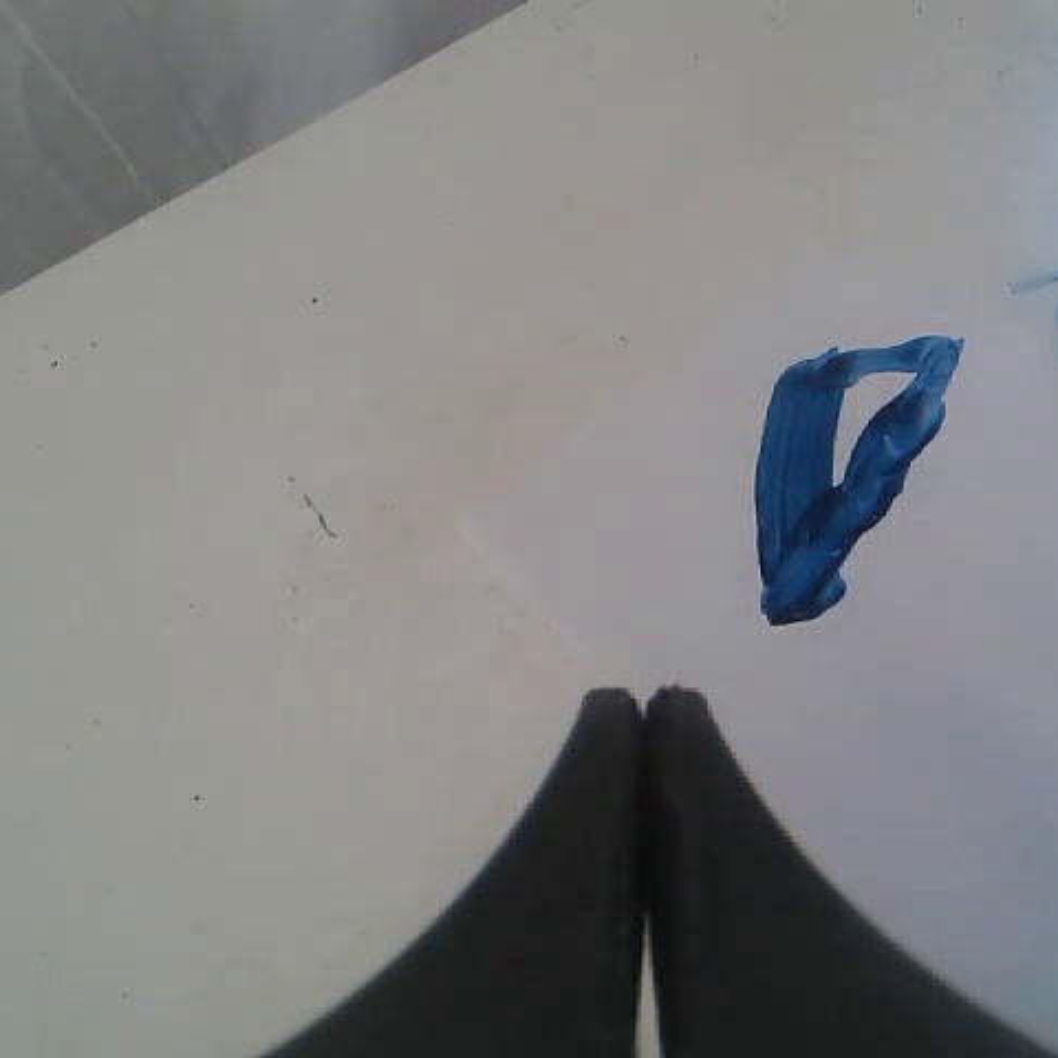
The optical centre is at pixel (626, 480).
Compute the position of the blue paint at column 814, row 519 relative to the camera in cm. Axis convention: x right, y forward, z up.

6.7, 38.7, -1.4

